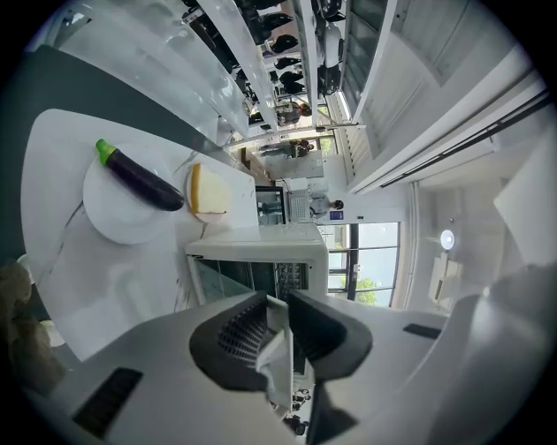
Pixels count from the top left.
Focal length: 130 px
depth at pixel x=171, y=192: 17.6 cm
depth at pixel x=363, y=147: 319.3 cm
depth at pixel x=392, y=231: 414.6 cm
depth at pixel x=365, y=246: 440.0 cm
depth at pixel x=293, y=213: 178.2 cm
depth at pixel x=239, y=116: 127.3 cm
